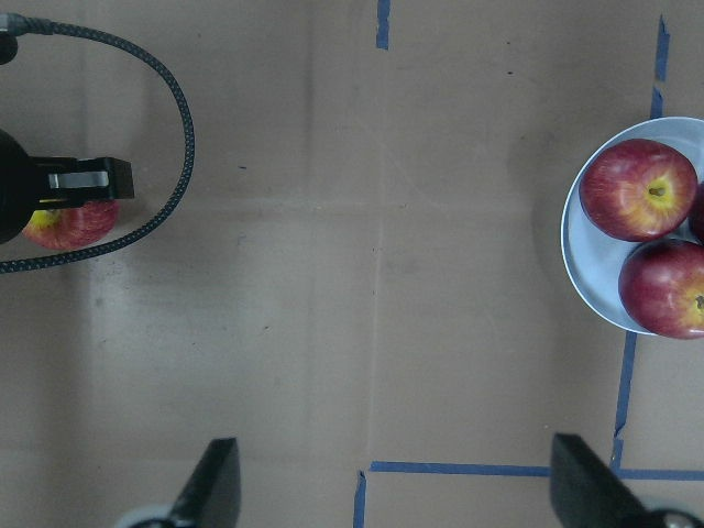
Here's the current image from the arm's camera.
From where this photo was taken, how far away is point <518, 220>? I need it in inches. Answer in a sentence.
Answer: Point <518, 220> is at a depth of 17.4 inches.
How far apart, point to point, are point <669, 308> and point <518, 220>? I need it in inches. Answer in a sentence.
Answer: Point <518, 220> lies at a distance from point <669, 308> of about 5.3 inches.
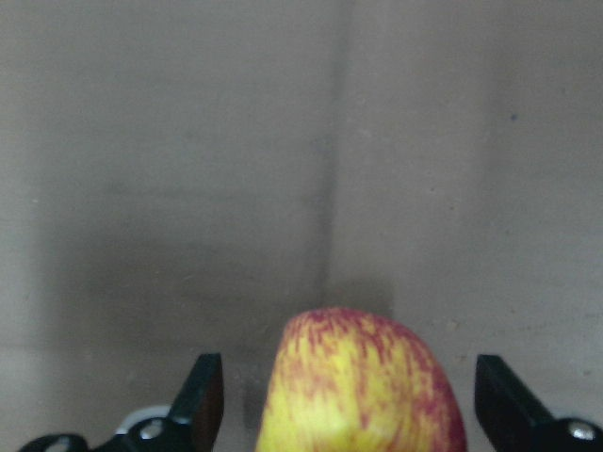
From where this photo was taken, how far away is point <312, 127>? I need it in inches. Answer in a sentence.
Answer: Point <312, 127> is at a depth of 5.9 inches.
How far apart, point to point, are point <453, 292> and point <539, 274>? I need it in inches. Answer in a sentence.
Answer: Point <539, 274> lies at a distance from point <453, 292> of about 1.2 inches.
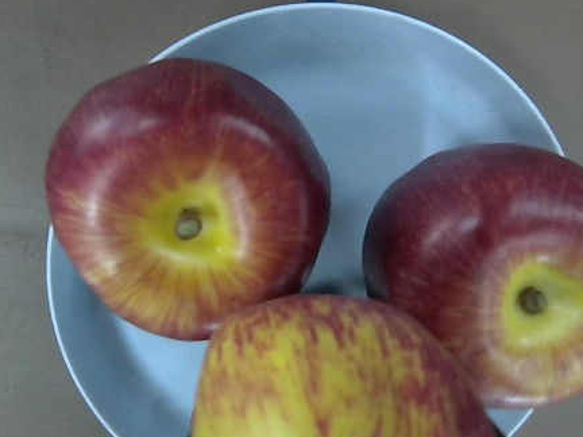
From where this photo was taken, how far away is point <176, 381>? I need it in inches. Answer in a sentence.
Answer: Point <176, 381> is at a depth of 9.2 inches.
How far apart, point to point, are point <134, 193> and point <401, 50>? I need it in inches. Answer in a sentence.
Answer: Point <401, 50> lies at a distance from point <134, 193> of about 4.0 inches.
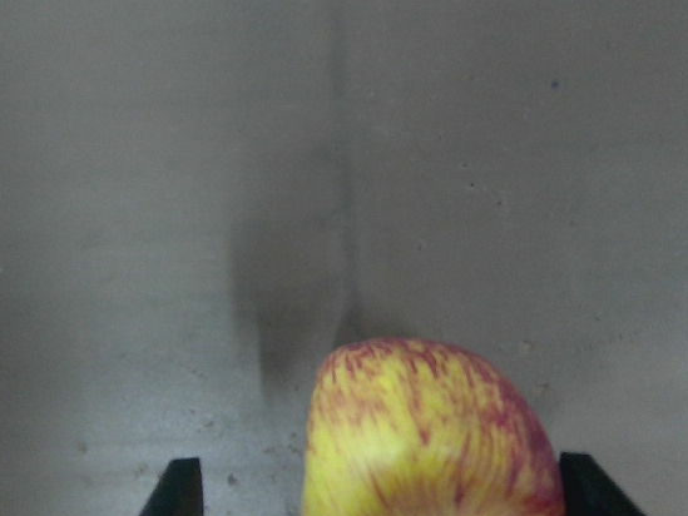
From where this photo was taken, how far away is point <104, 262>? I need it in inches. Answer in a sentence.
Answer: Point <104, 262> is at a depth of 6.5 inches.
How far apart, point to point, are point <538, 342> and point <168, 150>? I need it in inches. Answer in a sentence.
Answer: Point <168, 150> lies at a distance from point <538, 342> of about 4.7 inches.
